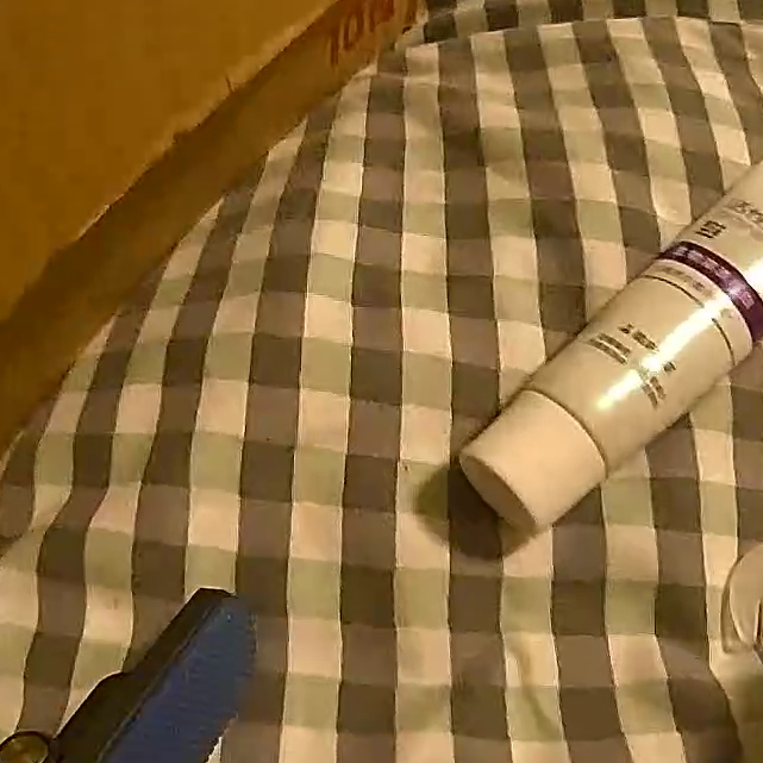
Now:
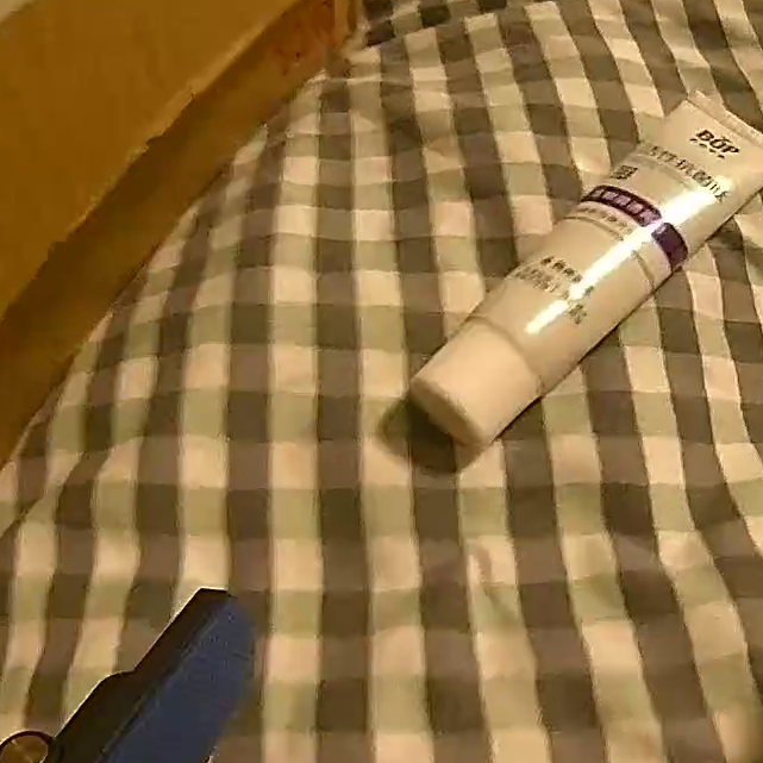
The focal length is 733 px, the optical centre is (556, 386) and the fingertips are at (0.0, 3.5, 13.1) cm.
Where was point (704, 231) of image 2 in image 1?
out of view
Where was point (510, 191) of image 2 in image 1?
[581, 233]
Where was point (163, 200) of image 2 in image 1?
[185, 198]
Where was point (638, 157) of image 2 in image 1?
[725, 213]
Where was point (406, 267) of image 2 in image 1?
[458, 309]
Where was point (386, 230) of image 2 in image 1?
[437, 261]
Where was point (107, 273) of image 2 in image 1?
[114, 277]
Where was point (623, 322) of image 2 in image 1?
[698, 402]
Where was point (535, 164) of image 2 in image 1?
[610, 205]
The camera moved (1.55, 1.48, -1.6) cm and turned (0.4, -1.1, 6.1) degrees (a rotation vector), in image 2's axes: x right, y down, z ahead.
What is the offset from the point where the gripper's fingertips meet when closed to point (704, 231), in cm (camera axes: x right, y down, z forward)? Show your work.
In image 1: out of view, so can't triangulate
Estimated depth ~ 16.5 cm
Right of the camera = (x - centre x) * depth / focal length = (704 - 556) * 16.5 / 733 = 3.3 cm
Down from the camera = (y - centre y) * depth / focal length = (231 - 386) * 16.5 / 733 = -3.5 cm
Offset = (right, down, depth) - fingertips = (3.3, -3.5, 16.5) - (0.0, 3.5, 13.1) = (3.3, -7.0, 3.4) cm
Between the fingers? no
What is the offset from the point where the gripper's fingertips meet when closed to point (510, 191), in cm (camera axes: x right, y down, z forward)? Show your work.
In image 1: (581, 233)
Lens distortion: small
With the camera's turn undone = (581, 233) rotated by (-0.4, 1.1, -6.1) degrees = (579, 236)
Disparity in x = 579 - 510 = 69 px
Pixels from centre = 579 - 556 = 23 px
Depth = (focal length * move right - pixels from centre * move ahead) / disparity = (733 * 1.55 - 23 * (-1.6)) / 69 = (1136.15 - (-36.8)) / 69 = 1172.95 / 69 = 17.0 cm
Right of the camera ~ -1.1 cm
Down from the camera ~ -4.7 cm
Offset = (right, down, depth) - fingertips = (-1.1, -4.7, 17.0) - (0.0, 3.5, 13.1) = (-1.1, -8.2, 3.9) cm
Between the fingers? no
